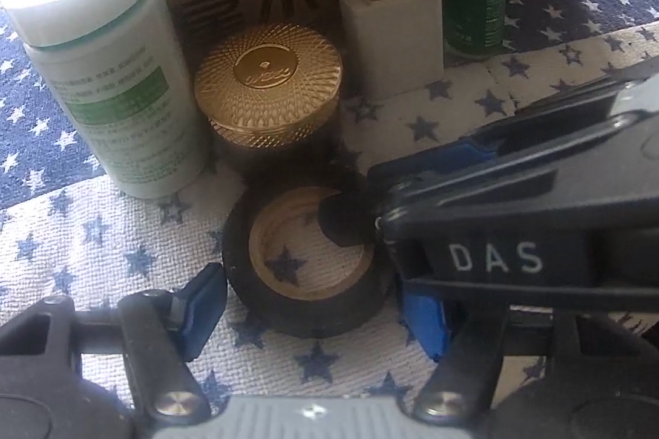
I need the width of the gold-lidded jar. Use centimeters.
Maybe 5.3 centimetres.
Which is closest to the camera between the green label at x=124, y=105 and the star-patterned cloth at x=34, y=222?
The green label is closest.
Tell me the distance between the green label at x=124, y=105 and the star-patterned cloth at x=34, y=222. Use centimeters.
I'd say 9.9 centimetres.
